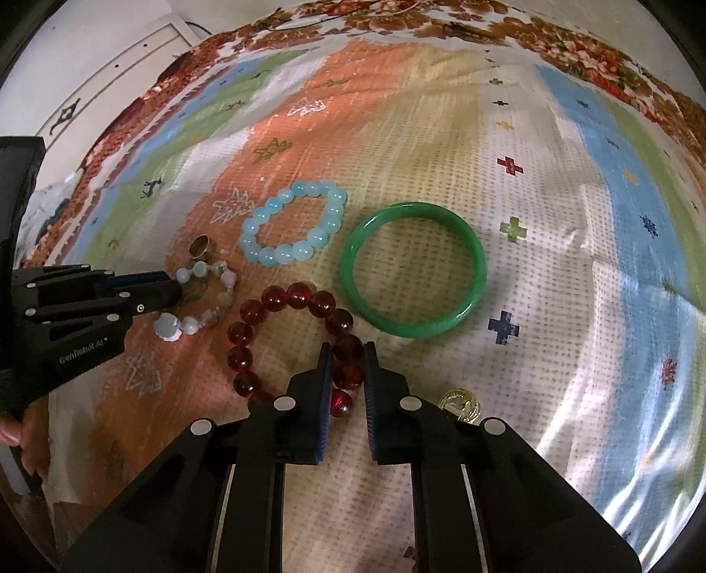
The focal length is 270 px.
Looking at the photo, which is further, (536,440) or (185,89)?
(185,89)

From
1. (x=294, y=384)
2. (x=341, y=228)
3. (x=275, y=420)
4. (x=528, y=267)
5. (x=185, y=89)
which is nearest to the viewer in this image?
(x=275, y=420)

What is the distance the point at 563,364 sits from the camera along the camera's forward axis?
0.096 meters

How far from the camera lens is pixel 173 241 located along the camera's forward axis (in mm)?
176

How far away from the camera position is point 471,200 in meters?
0.141

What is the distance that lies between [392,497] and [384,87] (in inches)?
12.97

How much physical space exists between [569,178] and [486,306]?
0.129 m

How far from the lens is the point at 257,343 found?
0.427ft

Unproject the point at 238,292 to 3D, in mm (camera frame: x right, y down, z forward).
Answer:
(-66, 2, 147)

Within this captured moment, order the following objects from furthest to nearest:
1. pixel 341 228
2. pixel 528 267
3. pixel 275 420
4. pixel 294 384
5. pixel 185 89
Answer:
pixel 185 89, pixel 341 228, pixel 528 267, pixel 294 384, pixel 275 420

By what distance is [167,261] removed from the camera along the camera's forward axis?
0.168 metres

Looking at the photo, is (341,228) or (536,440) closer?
(536,440)

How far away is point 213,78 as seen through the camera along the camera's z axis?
1.292 ft

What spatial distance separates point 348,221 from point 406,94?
0.175 m

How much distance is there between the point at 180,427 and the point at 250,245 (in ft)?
0.385

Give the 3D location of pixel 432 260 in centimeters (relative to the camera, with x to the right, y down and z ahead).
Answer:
(4.0, -1.4, 13.2)

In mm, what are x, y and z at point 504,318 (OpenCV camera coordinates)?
(71, 14, 112)

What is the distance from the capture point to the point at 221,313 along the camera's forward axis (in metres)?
0.142

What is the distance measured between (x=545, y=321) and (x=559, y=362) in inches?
0.85

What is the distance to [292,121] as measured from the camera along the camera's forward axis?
0.719 ft

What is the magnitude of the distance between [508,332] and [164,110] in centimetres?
67.6

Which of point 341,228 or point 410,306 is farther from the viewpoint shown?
point 341,228

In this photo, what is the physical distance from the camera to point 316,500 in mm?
93
